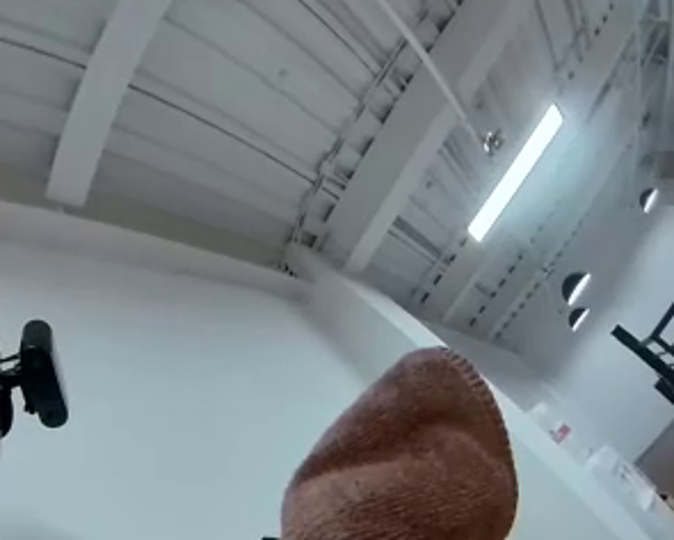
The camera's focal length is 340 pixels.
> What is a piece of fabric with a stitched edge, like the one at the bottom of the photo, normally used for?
Wiping or drying things
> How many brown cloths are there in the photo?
One
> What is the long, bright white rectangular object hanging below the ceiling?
A light fixture
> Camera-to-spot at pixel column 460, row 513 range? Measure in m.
0.073 meters
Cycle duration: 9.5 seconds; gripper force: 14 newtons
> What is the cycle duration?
9.5 seconds
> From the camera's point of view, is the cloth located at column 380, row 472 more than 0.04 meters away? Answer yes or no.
yes
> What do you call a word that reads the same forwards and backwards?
A palindrome
